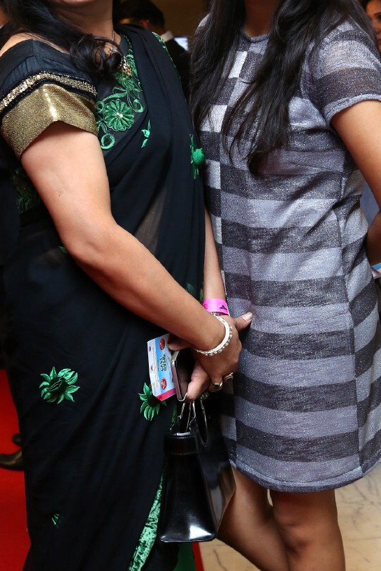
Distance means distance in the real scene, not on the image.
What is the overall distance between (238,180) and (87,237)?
0.99 ft

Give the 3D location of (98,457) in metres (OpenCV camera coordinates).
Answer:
(-0.14, 0.26, 1.49)

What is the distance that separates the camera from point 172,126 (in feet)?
4.80

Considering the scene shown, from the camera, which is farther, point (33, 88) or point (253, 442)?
point (253, 442)

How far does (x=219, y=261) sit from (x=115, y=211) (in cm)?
26

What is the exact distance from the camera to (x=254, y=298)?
5.14ft

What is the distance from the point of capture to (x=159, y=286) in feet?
4.62

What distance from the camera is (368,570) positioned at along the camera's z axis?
2.52 m

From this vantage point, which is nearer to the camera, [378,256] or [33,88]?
[33,88]

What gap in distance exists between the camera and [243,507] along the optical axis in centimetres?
171

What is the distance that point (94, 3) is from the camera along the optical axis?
145 cm

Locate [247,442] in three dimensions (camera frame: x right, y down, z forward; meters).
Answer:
(0.10, 0.27, 1.64)

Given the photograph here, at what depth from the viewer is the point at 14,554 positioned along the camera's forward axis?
109 inches

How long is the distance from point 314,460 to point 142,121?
1.98 ft

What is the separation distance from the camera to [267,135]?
1465 mm

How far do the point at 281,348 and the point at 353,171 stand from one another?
1.00 ft

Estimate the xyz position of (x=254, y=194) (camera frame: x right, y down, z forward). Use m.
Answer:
(0.10, -0.14, 1.53)

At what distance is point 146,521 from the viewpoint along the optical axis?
1.50 m

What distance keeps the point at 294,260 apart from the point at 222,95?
0.29 m

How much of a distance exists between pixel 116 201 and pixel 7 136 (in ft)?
0.58
